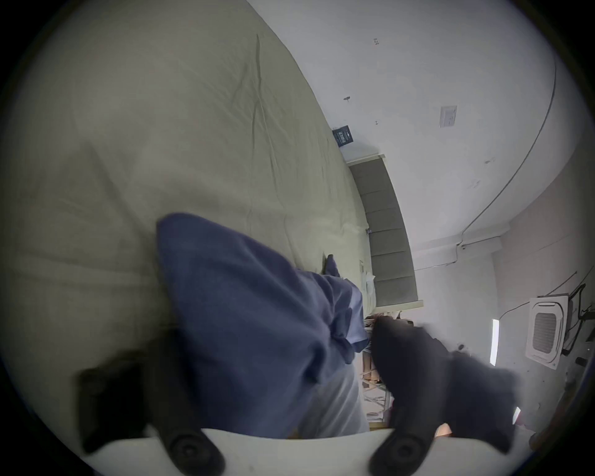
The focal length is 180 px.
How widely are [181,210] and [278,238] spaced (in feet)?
0.401

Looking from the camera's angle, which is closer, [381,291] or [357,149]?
[381,291]

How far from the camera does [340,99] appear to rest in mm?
872

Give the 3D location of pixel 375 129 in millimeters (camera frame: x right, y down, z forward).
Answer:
(585, -826, 1088)

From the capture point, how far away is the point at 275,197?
0.222m

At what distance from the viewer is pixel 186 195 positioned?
110 millimetres

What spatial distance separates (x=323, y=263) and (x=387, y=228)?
2.940ft

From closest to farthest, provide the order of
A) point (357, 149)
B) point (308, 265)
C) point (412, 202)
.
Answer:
point (308, 265) → point (357, 149) → point (412, 202)

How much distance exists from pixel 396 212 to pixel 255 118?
110.9cm

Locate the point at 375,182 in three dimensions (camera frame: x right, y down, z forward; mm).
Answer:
(573, -417, 1175)

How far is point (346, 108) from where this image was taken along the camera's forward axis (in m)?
0.942

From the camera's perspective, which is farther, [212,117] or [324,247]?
[324,247]

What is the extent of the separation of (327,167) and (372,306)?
75.4 cm

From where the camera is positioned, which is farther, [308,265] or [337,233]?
[337,233]

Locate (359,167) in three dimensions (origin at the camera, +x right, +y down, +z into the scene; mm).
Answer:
(483, -562, 1267)

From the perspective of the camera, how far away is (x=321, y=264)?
325mm

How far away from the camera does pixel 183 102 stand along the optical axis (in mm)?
104

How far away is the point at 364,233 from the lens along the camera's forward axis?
0.978m

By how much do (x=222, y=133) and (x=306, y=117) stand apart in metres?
0.416

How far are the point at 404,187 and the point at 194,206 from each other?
219.4 cm

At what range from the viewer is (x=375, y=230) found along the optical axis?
3.548 feet

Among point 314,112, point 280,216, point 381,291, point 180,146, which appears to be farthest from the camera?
point 381,291

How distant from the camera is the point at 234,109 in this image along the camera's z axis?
168 mm
